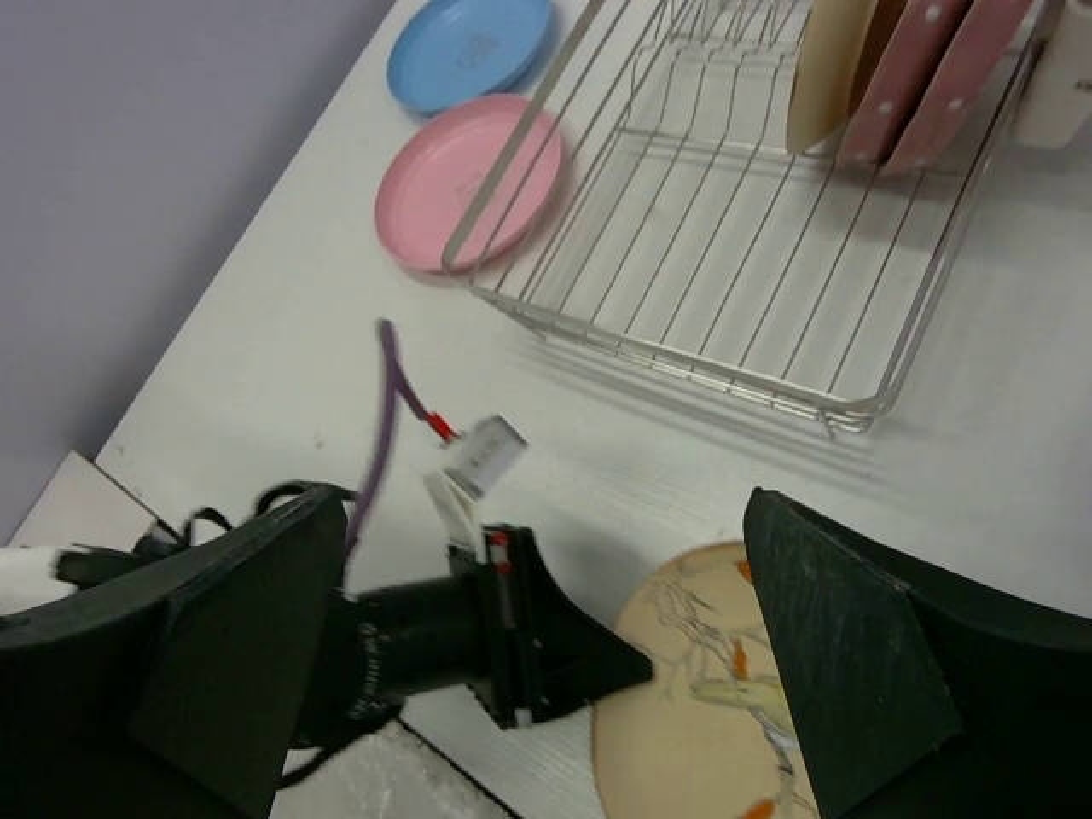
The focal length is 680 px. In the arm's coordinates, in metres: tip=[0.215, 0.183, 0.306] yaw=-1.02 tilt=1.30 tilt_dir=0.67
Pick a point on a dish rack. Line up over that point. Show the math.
Dish rack: at (714, 260)
Spot straight below the gripper: (734, 626)
Offset right in the picture ≈ 0.009 m (as if seen from straight overhead; perspective puts the point's pixel left of the landing spot)
Offset up in the picture ≈ 0.271 m
Picture right, in the arm's axes = (cos(yaw), sin(yaw)) = (cos(-1.02), sin(-1.02)) = (0.523, -0.852)
Picture up, in the arm's axes = (-sin(yaw), cos(yaw)) = (0.852, 0.523)
Move = offset right × picture right + offset up × picture up = 0.009 × (0.523, -0.852) + 0.271 × (0.852, 0.523) = (0.236, 0.134) m
Target = tip + move = (0.215, 0.183) + (0.236, 0.134) = (0.451, 0.317) m
Length of the move = √(0.236² + 0.134²) = 0.271 m
Already lined up (within 0.02 m)? 0.271 ≥ 0.02, so no
